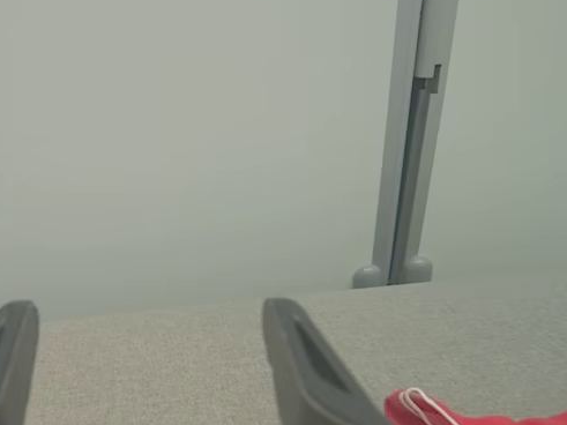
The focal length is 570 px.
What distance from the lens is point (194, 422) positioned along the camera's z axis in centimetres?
32.5

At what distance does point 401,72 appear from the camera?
752 mm

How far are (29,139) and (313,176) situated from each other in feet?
1.178

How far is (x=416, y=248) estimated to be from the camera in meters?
0.843

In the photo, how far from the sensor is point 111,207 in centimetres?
68.8

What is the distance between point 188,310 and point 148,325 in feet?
0.128

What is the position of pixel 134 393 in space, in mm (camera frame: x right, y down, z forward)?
(-96, 119, 350)

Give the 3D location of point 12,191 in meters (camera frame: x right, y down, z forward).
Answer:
(-0.327, -0.029, 0.642)

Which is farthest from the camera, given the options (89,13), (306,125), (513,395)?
(306,125)

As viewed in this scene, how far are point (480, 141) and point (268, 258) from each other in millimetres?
313

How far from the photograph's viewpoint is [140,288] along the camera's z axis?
735mm

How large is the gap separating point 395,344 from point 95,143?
0.426m

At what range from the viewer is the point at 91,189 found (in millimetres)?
674

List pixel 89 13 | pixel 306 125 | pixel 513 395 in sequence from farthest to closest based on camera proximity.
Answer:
pixel 306 125
pixel 89 13
pixel 513 395

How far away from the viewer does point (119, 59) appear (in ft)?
2.096

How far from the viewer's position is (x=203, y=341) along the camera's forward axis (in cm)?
41.4

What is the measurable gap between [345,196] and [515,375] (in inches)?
16.72

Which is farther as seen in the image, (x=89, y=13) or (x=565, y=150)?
(x=565, y=150)

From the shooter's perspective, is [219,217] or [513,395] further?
[219,217]

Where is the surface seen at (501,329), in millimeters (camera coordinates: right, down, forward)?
(156, 87, 441)

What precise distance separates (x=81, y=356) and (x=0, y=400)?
349mm

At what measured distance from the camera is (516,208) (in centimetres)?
86.5

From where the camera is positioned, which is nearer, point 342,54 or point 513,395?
point 513,395
